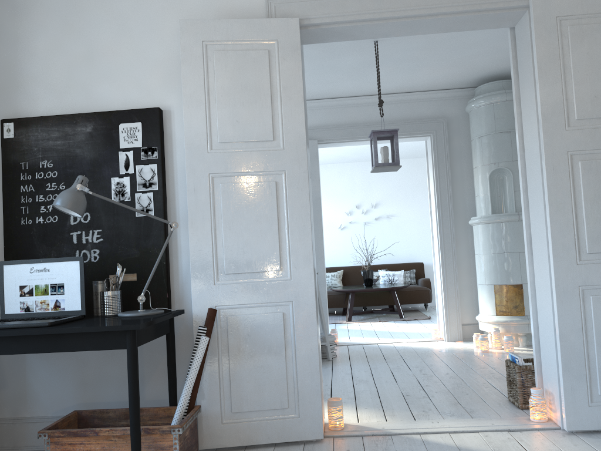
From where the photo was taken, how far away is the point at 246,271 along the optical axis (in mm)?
2820

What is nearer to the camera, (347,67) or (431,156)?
(347,67)

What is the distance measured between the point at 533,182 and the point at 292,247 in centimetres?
144

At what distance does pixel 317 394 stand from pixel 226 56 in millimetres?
1917

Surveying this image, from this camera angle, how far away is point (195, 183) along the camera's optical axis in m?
2.82

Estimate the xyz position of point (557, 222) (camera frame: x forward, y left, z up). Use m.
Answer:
(2.77, -1.37, 0.07)

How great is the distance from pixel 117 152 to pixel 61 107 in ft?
1.54

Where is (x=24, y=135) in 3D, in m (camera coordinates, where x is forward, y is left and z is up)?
(3.02, 1.60, 0.57)

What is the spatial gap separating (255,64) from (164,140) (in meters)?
0.68

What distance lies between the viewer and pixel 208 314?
272 cm

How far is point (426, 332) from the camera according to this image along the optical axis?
6.52m

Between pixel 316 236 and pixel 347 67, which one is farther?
pixel 316 236

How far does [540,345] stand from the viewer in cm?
302

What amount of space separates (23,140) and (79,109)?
0.36 meters

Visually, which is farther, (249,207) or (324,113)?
(324,113)

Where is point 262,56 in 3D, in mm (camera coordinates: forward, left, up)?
(2892, 214, 991)

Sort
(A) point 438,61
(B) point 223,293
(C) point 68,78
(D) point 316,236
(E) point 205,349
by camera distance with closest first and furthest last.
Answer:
(E) point 205,349
(B) point 223,293
(C) point 68,78
(A) point 438,61
(D) point 316,236

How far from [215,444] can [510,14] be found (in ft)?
9.46

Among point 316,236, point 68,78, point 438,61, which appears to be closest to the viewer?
point 68,78

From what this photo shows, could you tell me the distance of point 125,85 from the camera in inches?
120

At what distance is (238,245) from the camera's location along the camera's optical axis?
2824 millimetres

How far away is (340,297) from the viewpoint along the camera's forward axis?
8.89 m

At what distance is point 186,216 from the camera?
299cm
